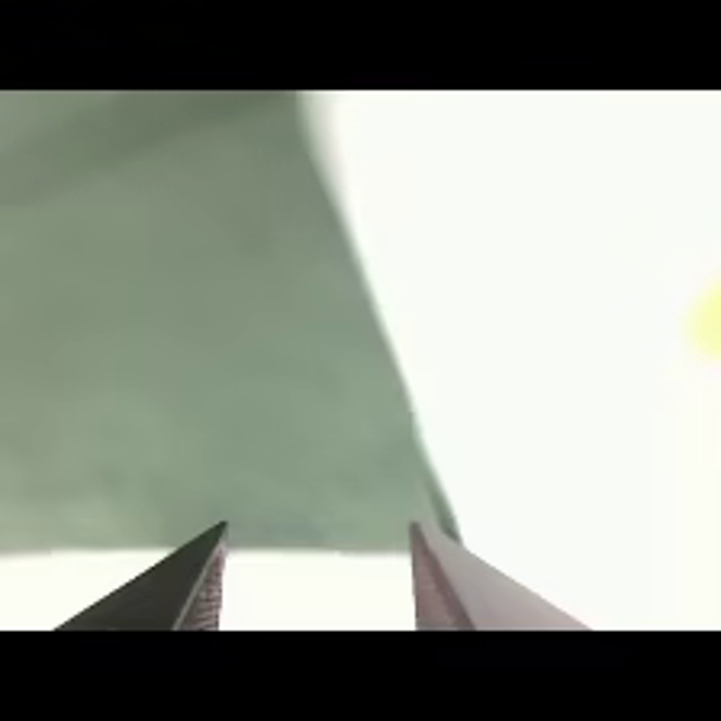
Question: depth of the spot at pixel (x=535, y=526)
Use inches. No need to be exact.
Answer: 10

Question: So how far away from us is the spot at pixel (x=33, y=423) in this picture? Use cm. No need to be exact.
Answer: 36

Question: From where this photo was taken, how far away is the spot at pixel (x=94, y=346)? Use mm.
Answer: 317

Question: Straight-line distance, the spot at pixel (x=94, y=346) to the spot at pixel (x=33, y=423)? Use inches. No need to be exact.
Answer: 3

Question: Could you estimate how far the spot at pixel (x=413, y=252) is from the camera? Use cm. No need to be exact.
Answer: 23

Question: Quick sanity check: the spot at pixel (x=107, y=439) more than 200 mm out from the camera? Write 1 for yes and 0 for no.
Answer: 1

